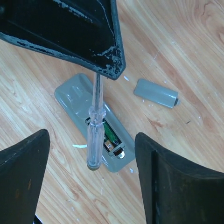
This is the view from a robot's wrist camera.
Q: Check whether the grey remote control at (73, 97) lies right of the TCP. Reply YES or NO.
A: NO
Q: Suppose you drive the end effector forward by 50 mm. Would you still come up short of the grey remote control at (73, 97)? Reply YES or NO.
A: YES
